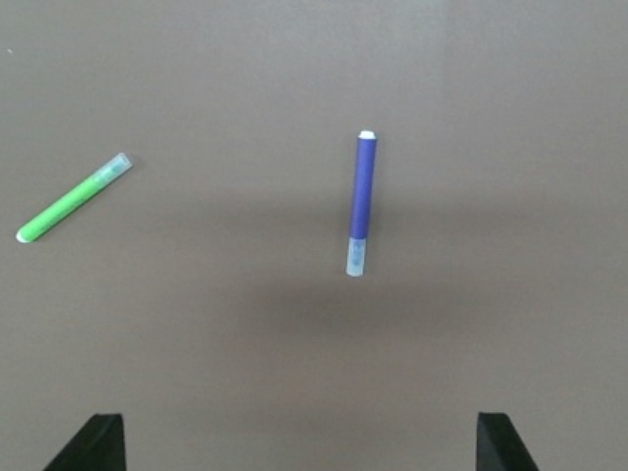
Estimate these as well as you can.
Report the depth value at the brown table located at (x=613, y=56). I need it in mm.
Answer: Close to 489 millimetres.
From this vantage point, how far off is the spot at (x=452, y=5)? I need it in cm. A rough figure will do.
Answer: Around 49 centimetres.
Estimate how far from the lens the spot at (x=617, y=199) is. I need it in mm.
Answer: Close to 519 millimetres.
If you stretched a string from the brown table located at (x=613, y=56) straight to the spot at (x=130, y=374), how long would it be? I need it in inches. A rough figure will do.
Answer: approx 21 inches
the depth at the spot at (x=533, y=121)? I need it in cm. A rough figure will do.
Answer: Looks like 51 centimetres.
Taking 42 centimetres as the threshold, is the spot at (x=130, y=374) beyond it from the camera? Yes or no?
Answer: Yes.
